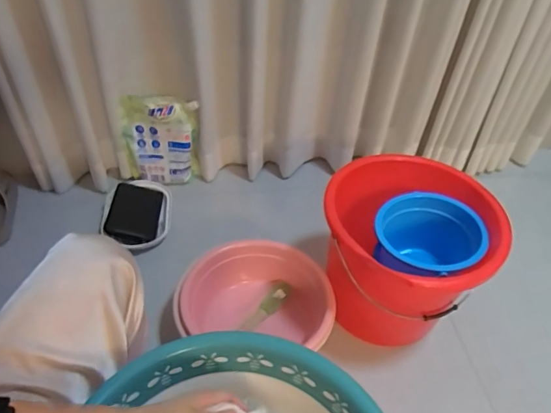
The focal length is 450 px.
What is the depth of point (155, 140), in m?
1.18
